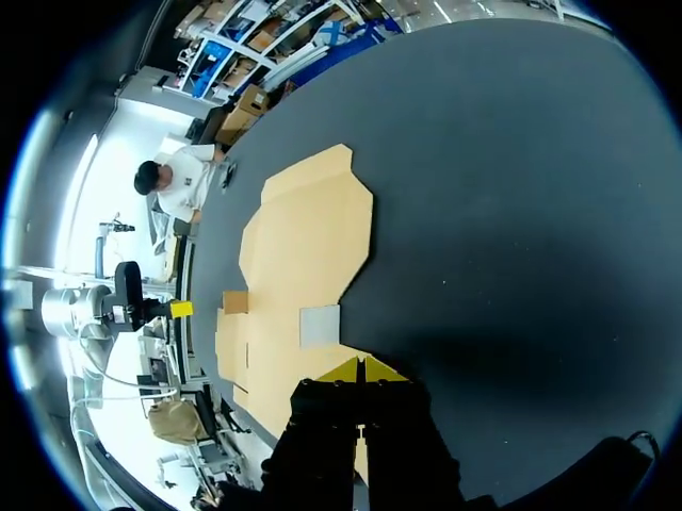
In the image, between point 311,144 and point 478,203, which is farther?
point 311,144

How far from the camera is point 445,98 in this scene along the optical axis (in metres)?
0.163

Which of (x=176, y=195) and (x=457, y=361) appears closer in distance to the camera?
(x=457, y=361)

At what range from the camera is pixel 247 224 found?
35.9 centimetres

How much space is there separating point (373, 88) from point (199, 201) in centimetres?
153.2

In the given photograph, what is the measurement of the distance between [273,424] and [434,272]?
0.308 m

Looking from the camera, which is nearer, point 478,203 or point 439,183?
point 478,203

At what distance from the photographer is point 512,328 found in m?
0.122

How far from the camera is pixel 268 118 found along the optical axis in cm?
41.6

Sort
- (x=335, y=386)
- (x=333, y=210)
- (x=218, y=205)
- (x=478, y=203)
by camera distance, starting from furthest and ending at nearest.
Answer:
(x=218, y=205) → (x=333, y=210) → (x=478, y=203) → (x=335, y=386)

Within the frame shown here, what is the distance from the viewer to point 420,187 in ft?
0.572

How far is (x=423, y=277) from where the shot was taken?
0.166 metres

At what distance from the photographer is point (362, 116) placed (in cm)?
22.5

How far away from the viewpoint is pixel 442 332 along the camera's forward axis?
15.1 centimetres

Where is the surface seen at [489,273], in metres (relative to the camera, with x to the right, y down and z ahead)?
(0.091, 0.000, 0.136)

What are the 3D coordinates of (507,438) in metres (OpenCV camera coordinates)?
(0.112, 0.124, 0.104)

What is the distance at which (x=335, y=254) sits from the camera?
0.718 ft

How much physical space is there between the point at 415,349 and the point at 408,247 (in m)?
0.081

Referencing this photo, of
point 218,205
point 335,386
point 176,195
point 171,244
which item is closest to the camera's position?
point 335,386

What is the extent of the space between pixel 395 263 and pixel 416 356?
7.6 cm

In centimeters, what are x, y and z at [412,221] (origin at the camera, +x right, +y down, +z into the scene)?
(4.5, -4.2, 17.6)

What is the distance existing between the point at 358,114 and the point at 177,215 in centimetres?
160.5

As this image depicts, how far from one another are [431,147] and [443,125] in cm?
2.9
